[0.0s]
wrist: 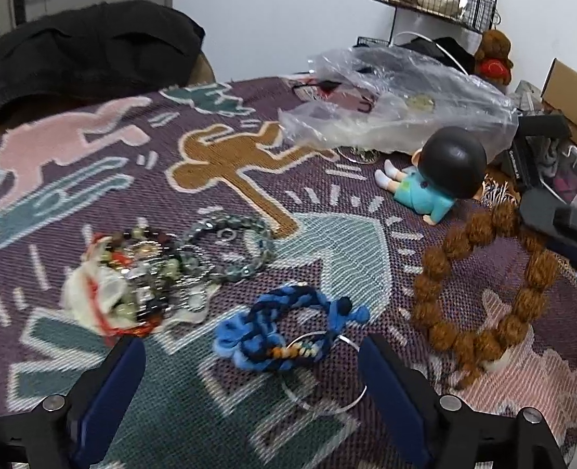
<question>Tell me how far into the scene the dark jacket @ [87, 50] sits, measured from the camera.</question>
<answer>42.3 cm</answer>
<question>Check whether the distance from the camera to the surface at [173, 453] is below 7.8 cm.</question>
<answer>No</answer>
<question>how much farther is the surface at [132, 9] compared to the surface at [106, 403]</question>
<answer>39.2 cm</answer>
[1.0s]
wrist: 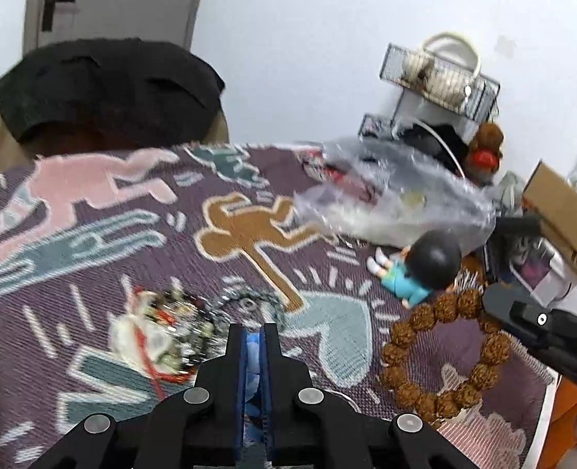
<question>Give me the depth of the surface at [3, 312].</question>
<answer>17.9 cm</answer>
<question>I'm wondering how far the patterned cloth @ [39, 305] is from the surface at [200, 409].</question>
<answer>22.4 cm</answer>
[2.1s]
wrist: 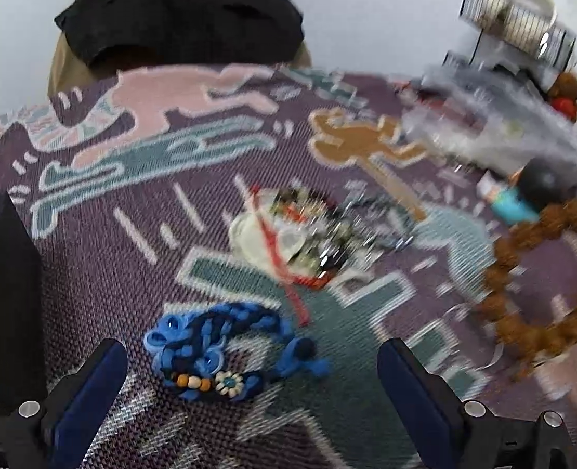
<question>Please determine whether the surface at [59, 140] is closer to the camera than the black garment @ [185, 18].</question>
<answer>Yes</answer>
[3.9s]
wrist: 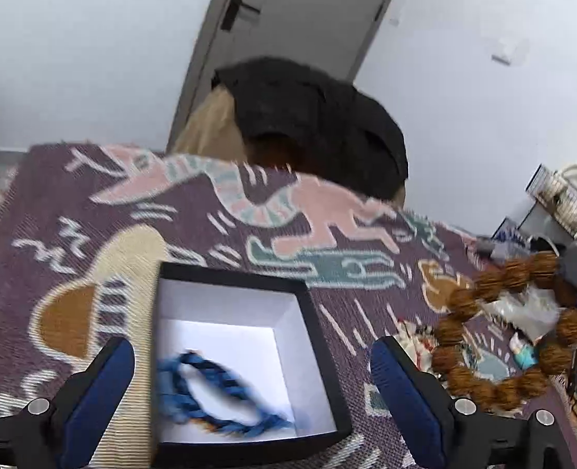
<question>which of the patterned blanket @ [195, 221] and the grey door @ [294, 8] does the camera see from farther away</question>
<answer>The grey door</answer>
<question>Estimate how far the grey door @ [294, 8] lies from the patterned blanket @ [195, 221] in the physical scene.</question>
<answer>147.9 cm</answer>
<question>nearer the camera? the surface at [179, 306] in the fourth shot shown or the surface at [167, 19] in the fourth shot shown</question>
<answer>The surface at [179, 306] in the fourth shot shown</answer>
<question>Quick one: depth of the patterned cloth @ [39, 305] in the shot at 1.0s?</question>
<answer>20.1 cm</answer>
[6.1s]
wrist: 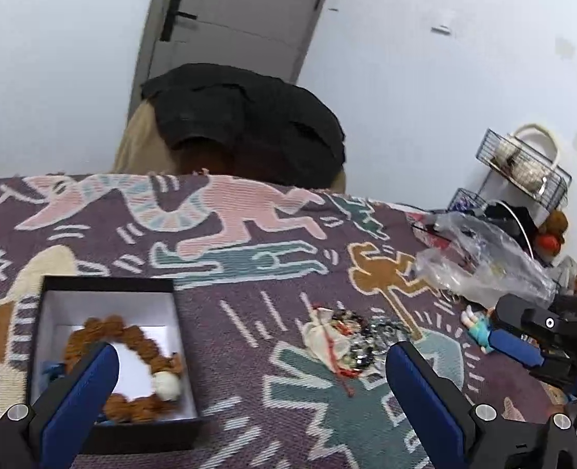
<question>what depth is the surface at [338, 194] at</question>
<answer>61.5 cm</answer>
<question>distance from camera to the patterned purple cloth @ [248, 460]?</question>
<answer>18.4 cm</answer>
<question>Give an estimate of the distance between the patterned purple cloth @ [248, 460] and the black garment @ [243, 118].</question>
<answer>60.7 cm</answer>
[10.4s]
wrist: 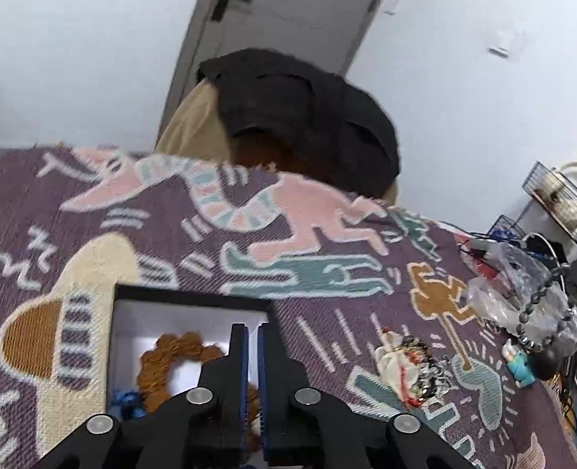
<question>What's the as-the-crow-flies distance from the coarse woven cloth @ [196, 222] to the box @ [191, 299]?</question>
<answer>15.7 cm</answer>
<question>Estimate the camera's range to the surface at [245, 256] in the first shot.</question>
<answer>21.7 cm</answer>
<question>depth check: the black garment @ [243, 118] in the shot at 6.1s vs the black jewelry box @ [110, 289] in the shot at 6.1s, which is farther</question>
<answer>The black garment</answer>
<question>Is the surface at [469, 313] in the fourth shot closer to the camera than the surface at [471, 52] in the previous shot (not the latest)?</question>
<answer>Yes</answer>
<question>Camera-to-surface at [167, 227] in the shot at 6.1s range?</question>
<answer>37.0 cm</answer>
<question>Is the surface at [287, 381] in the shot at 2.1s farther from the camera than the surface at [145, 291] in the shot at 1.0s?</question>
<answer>No</answer>
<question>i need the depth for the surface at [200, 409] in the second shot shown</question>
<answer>6.9 cm</answer>
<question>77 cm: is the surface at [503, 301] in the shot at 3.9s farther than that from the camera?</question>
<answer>No</answer>
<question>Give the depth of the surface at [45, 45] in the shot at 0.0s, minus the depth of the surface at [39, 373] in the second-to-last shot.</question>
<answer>22.4 cm</answer>
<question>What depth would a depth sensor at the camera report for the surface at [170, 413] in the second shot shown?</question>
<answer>6.6 cm</answer>
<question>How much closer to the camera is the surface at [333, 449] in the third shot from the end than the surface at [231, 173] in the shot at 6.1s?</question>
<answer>50.2 cm</answer>
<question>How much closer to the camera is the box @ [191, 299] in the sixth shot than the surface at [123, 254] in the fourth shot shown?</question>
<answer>6.3 cm</answer>
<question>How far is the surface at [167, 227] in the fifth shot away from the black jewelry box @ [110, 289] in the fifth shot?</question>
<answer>17.0 cm</answer>
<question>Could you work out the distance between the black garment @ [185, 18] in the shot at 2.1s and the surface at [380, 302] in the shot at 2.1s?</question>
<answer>56.5 cm</answer>
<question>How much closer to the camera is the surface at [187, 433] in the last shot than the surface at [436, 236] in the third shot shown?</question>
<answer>18.7 cm</answer>
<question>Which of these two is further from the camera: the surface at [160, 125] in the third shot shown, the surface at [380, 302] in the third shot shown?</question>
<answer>The surface at [160, 125] in the third shot shown</answer>
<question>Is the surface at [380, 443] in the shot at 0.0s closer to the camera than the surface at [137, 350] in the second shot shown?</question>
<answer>Yes</answer>
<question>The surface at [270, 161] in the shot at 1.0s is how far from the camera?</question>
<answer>52.0 cm</answer>
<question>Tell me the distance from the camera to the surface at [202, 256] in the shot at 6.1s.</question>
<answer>34.9 cm</answer>
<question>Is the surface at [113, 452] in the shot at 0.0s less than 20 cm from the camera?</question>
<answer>Yes</answer>
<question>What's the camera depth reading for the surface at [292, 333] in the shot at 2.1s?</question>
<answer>16.5 cm</answer>
